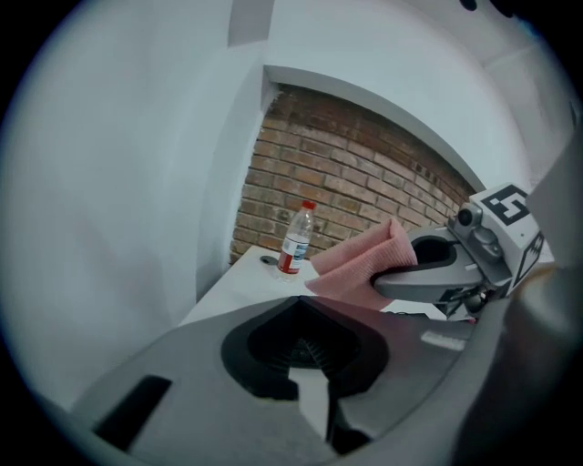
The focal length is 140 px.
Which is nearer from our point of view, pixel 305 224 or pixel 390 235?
pixel 390 235

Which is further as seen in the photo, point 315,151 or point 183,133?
point 315,151

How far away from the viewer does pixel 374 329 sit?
4.9 cm

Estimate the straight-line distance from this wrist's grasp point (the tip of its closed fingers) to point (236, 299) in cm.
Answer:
21.2

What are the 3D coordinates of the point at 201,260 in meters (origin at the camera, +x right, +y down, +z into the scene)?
(-0.306, 0.099, 0.395)

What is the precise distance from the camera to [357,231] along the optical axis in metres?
0.547

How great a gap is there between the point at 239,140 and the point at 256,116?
5.51 inches

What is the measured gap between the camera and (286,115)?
0.458 metres

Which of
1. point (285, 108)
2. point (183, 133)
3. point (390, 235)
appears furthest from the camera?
point (285, 108)

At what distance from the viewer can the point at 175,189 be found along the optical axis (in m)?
0.293

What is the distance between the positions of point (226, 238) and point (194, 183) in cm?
26.4

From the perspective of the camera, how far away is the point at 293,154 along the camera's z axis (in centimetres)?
49.0

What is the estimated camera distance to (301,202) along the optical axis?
1.720ft

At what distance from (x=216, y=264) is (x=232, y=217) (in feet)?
0.662

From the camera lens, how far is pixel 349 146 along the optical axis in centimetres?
48.3

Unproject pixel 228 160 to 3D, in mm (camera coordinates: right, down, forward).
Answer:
(-210, -221, 380)

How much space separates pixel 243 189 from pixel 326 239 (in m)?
0.391

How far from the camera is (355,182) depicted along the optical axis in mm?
510

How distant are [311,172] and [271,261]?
1.202ft

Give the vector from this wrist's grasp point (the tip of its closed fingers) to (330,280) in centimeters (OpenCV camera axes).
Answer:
(2.4, -0.7, 0.9)

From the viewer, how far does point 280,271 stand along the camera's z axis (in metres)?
0.353

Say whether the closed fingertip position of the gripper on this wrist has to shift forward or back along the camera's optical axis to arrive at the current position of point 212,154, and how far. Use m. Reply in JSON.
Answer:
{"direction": "forward", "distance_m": 0.196}

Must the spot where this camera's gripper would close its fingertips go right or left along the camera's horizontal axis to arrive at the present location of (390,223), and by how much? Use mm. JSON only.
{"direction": "right", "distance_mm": 71}

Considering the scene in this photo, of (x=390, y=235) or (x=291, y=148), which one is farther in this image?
(x=291, y=148)

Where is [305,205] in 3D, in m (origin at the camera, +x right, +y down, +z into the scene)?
(0.026, -0.063, 0.332)

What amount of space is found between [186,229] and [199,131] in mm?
280

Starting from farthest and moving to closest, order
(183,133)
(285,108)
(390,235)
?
(285,108), (183,133), (390,235)
